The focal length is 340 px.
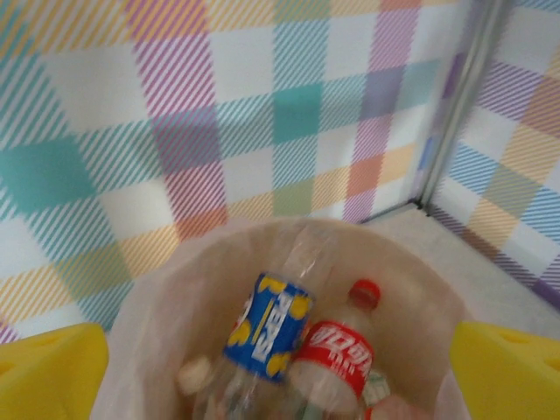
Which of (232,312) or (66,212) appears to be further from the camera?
(66,212)

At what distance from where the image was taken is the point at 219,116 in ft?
1.541

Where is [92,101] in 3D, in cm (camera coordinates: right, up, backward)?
(-20.3, 12.2, -37.9)

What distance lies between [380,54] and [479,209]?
0.433 metres

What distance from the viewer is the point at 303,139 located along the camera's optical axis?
0.571 metres

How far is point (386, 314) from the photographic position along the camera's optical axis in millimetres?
359

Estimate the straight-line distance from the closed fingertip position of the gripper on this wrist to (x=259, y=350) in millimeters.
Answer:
191

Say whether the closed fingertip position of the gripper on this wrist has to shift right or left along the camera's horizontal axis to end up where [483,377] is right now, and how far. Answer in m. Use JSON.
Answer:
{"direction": "right", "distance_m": 0.048}

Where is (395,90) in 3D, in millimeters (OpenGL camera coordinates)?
(218, 217, -616)

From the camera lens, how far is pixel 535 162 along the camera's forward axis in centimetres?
63.0

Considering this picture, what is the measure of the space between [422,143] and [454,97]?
109mm

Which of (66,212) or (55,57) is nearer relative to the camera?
(55,57)

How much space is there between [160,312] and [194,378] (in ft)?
0.275

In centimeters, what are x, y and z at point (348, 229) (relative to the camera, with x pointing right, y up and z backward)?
(7.3, -1.8, -33.9)

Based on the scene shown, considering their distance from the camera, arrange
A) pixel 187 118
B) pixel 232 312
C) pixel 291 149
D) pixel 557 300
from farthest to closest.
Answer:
pixel 557 300
pixel 291 149
pixel 187 118
pixel 232 312

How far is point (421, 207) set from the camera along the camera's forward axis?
0.872 m

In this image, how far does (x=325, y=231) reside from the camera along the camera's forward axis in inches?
13.17

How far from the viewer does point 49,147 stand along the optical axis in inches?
15.14

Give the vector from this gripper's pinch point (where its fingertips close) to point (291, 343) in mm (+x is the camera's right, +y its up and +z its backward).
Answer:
(13, -73, -188)

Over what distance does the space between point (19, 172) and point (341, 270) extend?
37.6cm

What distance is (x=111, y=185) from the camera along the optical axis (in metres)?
0.448

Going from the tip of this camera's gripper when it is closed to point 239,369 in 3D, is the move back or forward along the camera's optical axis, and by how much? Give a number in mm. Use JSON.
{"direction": "forward", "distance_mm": 177}

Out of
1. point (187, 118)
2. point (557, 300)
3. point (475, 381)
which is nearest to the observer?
point (475, 381)

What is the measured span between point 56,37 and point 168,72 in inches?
4.45

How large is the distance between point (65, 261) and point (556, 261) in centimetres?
85.2

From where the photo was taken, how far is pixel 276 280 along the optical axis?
0.291 meters
